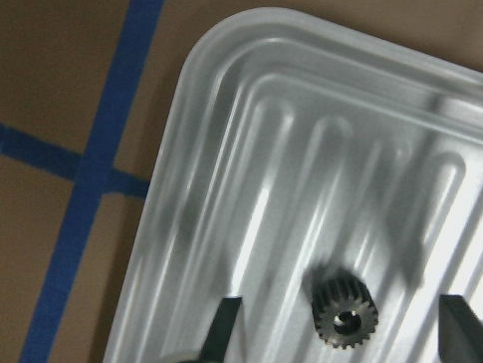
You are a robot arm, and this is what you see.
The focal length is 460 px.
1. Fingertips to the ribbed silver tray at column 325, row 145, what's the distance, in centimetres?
6.0 cm from the fingertips.
